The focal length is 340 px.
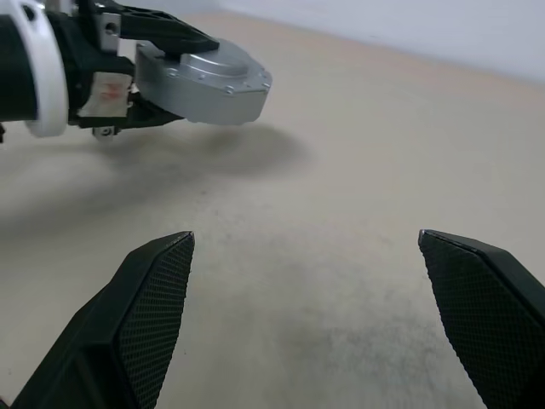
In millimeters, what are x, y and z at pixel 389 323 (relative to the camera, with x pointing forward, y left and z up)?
(170, -62, -61)

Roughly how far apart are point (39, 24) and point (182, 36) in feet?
0.223

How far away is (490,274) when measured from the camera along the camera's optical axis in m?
0.071

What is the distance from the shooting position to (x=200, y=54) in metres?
0.195

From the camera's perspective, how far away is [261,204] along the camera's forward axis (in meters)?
0.234

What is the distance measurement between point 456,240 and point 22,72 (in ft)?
0.596

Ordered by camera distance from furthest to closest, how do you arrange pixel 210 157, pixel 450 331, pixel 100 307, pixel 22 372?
pixel 210 157 > pixel 22 372 > pixel 450 331 > pixel 100 307

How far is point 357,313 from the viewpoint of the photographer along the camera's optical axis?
0.173 metres

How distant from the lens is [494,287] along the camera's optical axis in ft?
0.229

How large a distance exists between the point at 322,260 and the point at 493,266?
0.423 feet

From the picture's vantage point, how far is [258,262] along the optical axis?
19.3cm

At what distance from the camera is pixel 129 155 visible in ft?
0.855

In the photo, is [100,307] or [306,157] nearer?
[100,307]

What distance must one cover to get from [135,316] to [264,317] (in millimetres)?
109

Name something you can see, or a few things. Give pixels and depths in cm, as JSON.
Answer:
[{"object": "lid", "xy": [197, 61], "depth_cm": 19.2}, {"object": "motor housing", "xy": [204, 80], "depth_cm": 19.2}]

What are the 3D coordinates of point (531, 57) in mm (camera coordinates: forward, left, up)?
(494, -392, 218)

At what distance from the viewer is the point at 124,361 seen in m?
0.060
